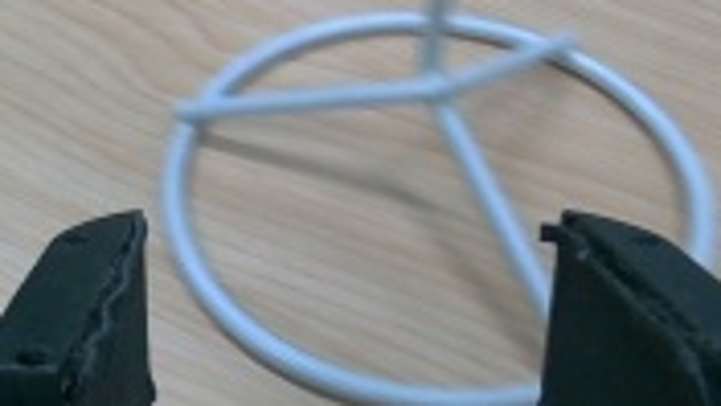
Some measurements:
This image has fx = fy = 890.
Depth-wise, of the spot at pixel (2, 170) and the spot at pixel (686, 51), the nearer is the spot at pixel (2, 170).
In this image, the depth of the spot at pixel (153, 182) is roughly 22.8 cm.
The distance between the lens and the spot at pixel (6, 207) is 21.9 cm.
The camera's distance to the spot at pixel (423, 153) comes out to 24.0 cm.
Measured point to point, the spot at pixel (686, 51) and the spot at pixel (6, 207) are 20.0 cm apart.
Straight-line distance, the spot at pixel (2, 170) to the spot at pixel (153, 182): 4.1 cm.
